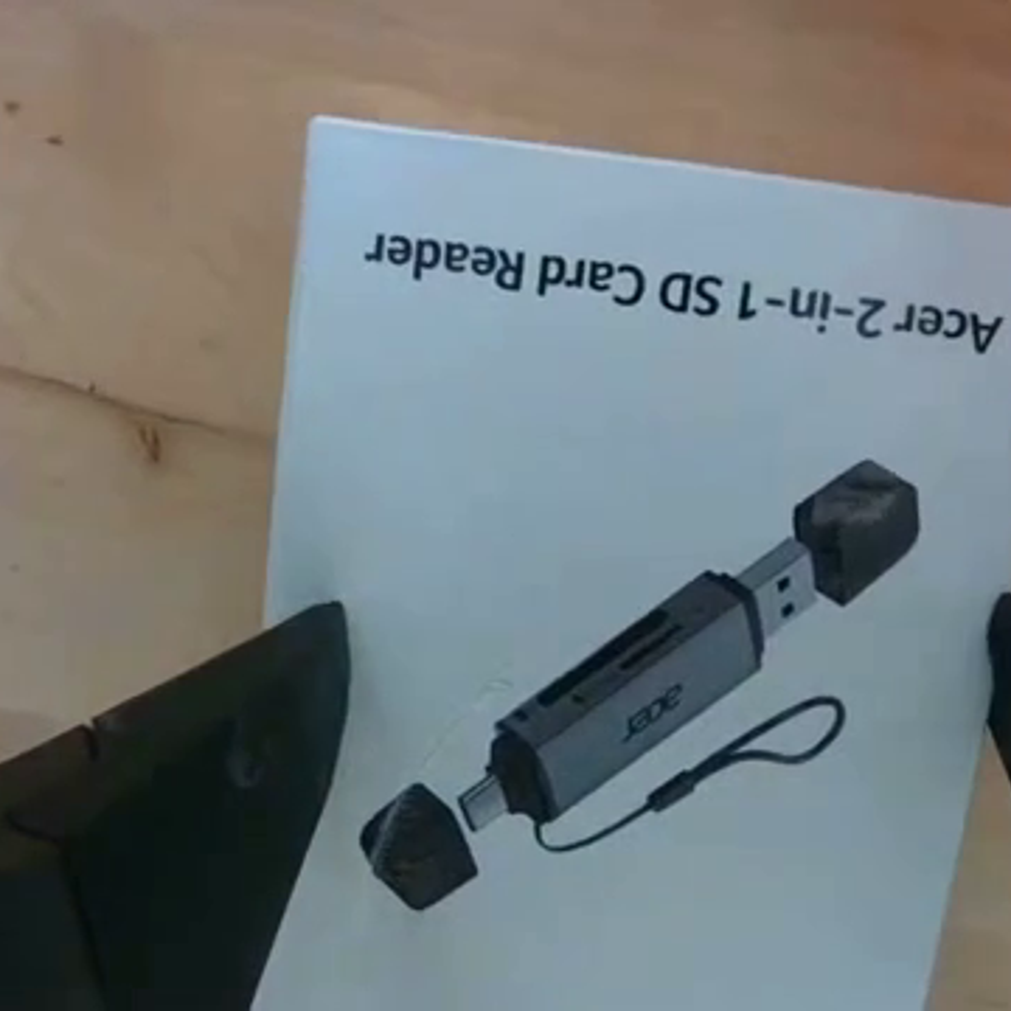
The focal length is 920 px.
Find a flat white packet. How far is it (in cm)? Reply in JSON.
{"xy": [661, 534], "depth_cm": 10.6}
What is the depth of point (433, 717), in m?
0.109
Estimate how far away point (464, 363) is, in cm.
10.4
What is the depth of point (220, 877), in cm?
7.6
